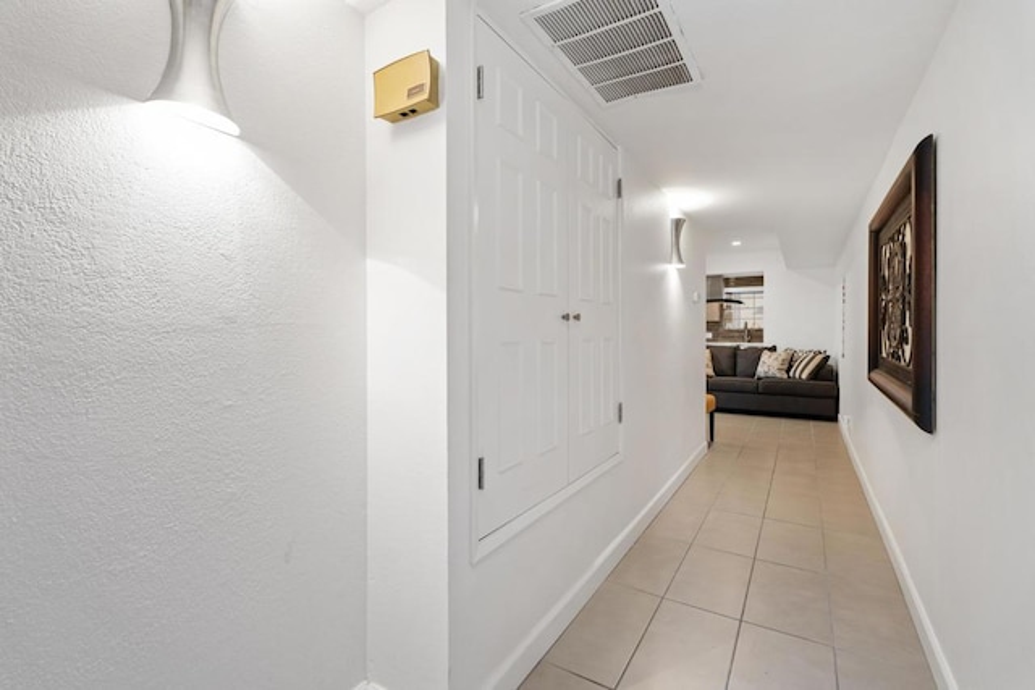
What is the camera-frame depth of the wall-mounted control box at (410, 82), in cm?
128.3
